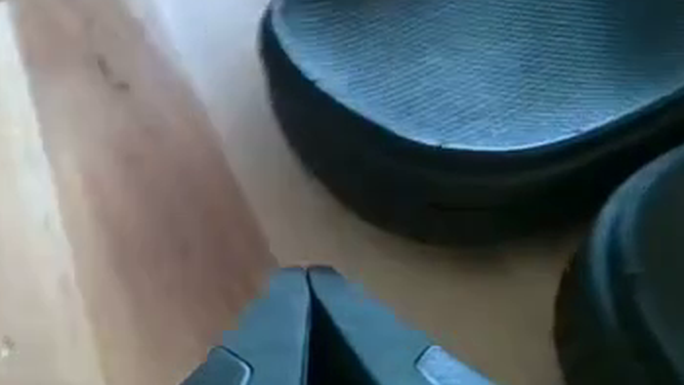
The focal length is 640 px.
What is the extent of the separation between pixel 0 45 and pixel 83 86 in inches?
1.48

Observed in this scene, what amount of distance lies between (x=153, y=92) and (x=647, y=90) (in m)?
0.12

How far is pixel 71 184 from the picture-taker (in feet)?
0.51

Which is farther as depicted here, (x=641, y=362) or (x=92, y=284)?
(x=92, y=284)

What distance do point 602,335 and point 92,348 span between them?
0.10 m

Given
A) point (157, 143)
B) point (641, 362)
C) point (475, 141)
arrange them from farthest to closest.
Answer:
1. point (157, 143)
2. point (475, 141)
3. point (641, 362)

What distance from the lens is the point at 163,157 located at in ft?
0.52

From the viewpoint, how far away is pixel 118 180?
156mm

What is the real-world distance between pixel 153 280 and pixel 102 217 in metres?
0.02

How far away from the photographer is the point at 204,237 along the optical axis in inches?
5.78

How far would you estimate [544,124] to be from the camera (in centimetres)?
12.0

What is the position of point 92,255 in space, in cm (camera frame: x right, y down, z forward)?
(-6.0, 1.5, 14.6)

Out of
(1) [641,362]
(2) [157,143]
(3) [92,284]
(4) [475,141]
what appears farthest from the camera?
(2) [157,143]

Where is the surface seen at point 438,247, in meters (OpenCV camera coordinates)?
(0.020, 0.012, 0.143)

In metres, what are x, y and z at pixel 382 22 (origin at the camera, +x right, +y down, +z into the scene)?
(0.008, -0.036, 0.137)

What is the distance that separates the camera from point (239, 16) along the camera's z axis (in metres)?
0.18

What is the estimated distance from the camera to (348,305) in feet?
0.29

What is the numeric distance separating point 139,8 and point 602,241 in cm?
14.7

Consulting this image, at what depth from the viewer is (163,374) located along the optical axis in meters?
0.13

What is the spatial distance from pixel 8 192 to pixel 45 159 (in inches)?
0.51

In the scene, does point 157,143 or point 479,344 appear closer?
point 479,344

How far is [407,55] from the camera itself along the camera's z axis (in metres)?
0.13
